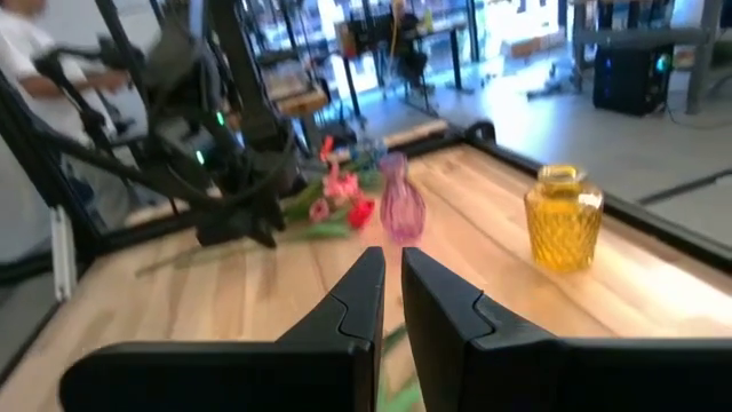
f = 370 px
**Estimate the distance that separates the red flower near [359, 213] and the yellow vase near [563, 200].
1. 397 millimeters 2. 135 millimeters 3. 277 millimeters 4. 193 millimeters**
3

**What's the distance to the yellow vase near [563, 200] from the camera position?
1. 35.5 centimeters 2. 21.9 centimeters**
1

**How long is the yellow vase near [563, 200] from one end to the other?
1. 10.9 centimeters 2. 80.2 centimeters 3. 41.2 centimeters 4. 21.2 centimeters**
1

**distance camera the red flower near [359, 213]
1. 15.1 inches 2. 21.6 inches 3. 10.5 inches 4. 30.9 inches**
2

